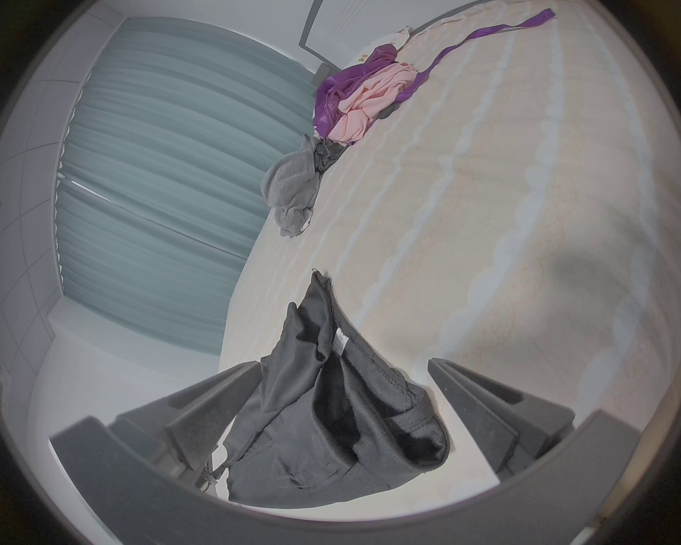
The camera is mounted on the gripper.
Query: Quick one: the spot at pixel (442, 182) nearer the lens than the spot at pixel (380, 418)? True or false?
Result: False.
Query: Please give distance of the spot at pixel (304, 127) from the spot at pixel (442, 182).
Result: 158.1 cm.
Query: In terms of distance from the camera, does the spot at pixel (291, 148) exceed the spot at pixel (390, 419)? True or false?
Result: True.
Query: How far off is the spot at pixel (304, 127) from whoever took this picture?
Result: 122.6 cm.
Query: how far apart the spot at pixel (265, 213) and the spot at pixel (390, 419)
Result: 166.5 cm.
